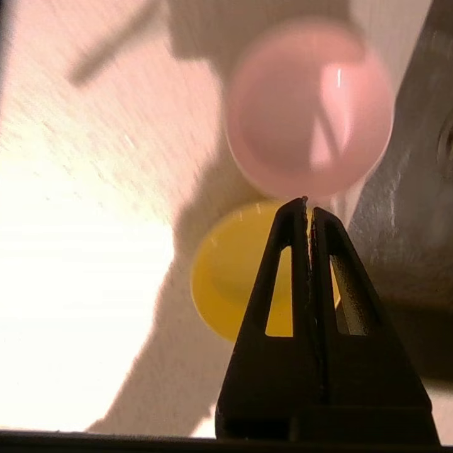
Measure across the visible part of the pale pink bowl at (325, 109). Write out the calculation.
True span ≈ 14.0 cm
Edges: (226, 109), (392, 109)
Span in pixels = 392 − 226 = 166 px
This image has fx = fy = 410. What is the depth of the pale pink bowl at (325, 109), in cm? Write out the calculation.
Distance from the camera = focal length × true span / span in pixels = 410 × 14.0 / 166 = 34.6 cm
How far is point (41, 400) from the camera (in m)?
0.377
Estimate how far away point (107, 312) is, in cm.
36.6
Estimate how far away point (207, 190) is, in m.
0.335
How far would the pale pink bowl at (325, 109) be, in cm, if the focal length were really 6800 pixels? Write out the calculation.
Distance from the camera = focal length × true span / span in pixels = 6800 × 14.0 / 166 = 573.5 cm
